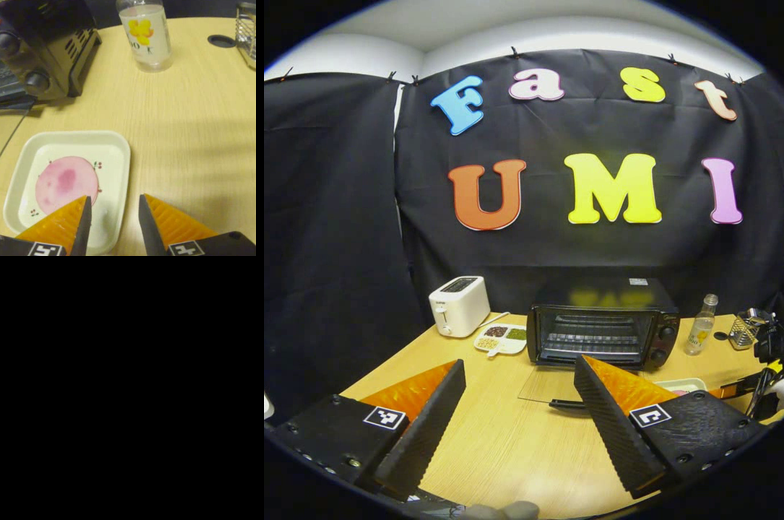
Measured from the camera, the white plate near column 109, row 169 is 0.184 m away.
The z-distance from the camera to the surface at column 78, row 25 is 0.253 m.
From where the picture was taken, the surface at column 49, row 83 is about 0.203 m away.
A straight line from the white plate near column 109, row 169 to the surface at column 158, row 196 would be 0.059 m long.
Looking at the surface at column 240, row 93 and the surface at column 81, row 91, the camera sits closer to the surface at column 240, row 93.
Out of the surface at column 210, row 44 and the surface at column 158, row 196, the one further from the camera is the surface at column 210, row 44.
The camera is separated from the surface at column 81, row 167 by 0.187 m.
